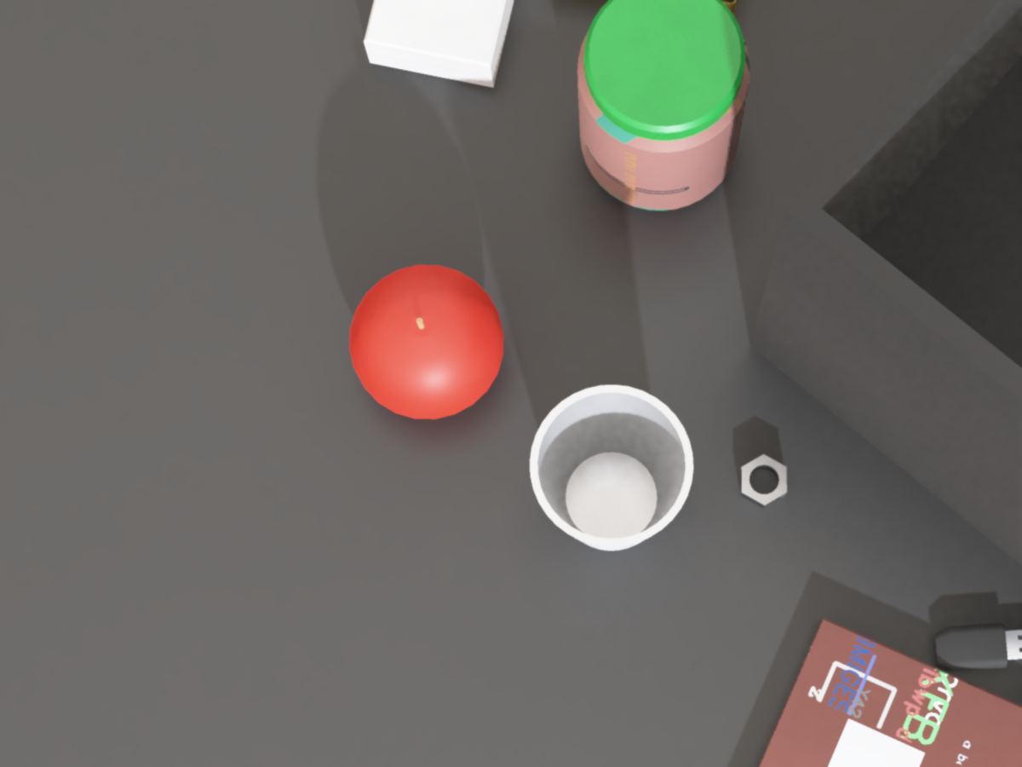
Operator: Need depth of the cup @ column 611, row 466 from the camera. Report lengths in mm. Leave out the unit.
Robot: 1041
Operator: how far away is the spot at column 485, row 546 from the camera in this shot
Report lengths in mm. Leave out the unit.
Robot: 1040
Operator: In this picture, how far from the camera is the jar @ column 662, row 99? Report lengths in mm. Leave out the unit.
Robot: 957
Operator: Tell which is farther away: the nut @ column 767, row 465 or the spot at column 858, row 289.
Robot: nut @ column 767, row 465
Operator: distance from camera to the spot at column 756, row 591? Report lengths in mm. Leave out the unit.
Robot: 1032
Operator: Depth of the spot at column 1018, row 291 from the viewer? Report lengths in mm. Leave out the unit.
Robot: 1050
